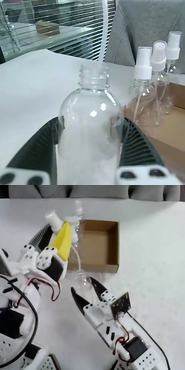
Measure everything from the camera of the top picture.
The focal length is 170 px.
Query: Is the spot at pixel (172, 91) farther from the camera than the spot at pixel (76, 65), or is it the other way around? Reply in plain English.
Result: Given the spot at pixel (172, 91) and the spot at pixel (76, 65), the farther one from the lens is the spot at pixel (76, 65).
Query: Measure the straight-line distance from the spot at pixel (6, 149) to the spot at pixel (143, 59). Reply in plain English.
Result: Taking depth into account, the spot at pixel (6, 149) and the spot at pixel (143, 59) are 28.0cm apart.
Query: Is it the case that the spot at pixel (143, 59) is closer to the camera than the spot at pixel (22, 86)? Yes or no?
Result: Yes.
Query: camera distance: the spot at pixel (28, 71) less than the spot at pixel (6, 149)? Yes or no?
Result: No.
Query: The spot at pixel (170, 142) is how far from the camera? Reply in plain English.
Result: The distance between the lens and the spot at pixel (170, 142) is 31.1cm.
